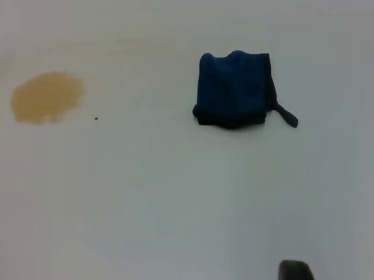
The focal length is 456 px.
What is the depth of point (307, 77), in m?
0.634
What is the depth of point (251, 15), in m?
0.702
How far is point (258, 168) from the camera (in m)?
0.553
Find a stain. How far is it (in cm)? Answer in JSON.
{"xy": [47, 96], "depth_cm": 61.6}
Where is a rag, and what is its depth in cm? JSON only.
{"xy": [232, 88], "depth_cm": 58.5}
